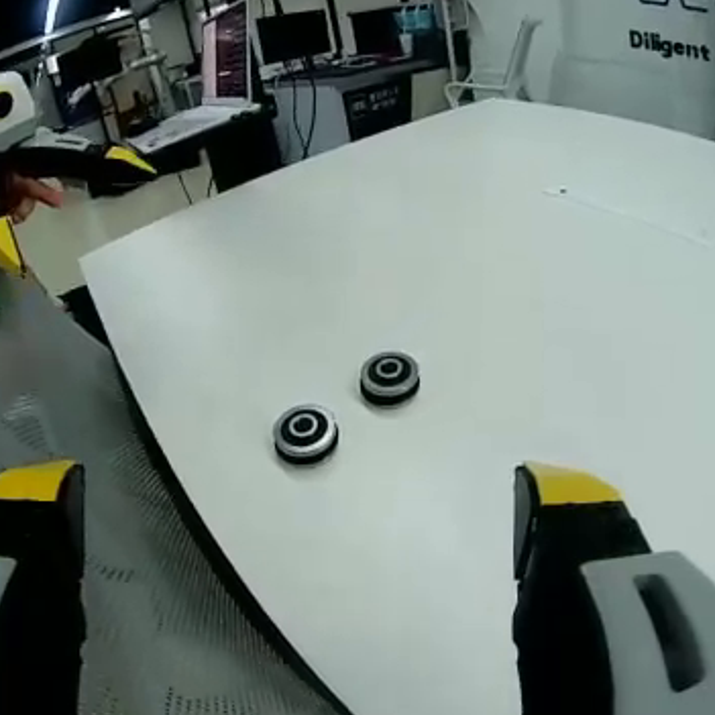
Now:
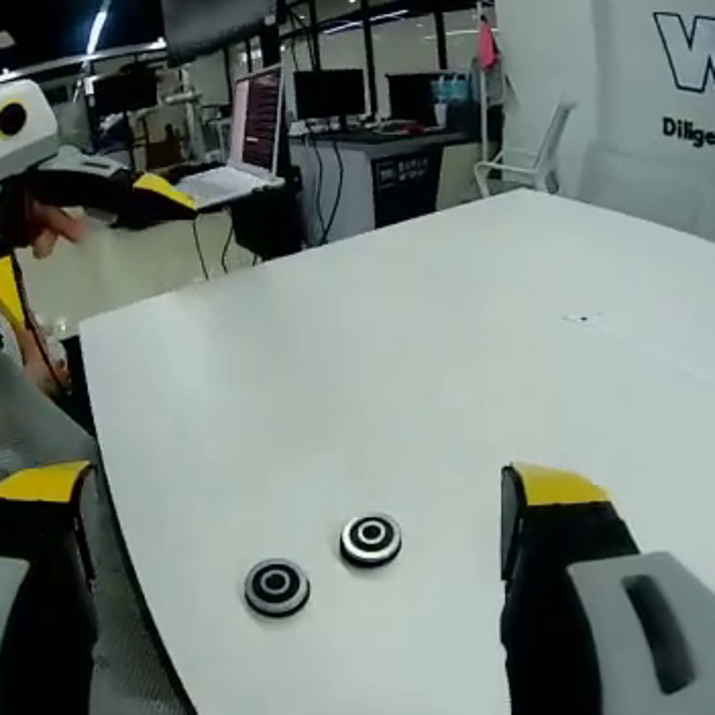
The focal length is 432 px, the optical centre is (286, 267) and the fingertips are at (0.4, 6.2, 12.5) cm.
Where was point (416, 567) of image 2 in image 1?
[436, 402]
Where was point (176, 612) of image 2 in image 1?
[204, 484]
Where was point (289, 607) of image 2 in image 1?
[318, 450]
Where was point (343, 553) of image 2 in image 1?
[364, 393]
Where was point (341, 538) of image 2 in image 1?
[360, 379]
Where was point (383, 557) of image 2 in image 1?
[403, 392]
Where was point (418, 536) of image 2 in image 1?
[434, 375]
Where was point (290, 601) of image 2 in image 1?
[319, 443]
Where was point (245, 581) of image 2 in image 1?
[273, 430]
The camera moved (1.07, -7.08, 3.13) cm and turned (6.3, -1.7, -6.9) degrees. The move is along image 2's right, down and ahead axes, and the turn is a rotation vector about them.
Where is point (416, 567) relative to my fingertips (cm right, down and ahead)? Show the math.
Match in image 1: (436, 402)
Lens distortion: too large to triangulate
Depth ≈ 23.9 cm
Right of the camera ≈ 9.1 cm
Down from the camera ≈ 21.0 cm
Offset = (right, down, depth) - fingertips = (9.1, 21.0, 23.9) - (0.4, 6.2, 12.5) = (8.7, 14.8, 11.4) cm
If I closed now, would that point be between the fingertips? no
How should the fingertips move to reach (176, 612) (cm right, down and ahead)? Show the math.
Match in image 1: (204, 484)
Lens distortion: too large to triangulate
Depth ≈ 22.0 cm
Right of the camera ≈ -7.6 cm
Down from the camera ≈ 23.8 cm
Offset = (right, down, depth) - fingertips = (-7.6, 23.8, 22.0) - (0.4, 6.2, 12.5) = (-8.0, 17.6, 9.5) cm
If I closed now, would that point be between the fingertips? no
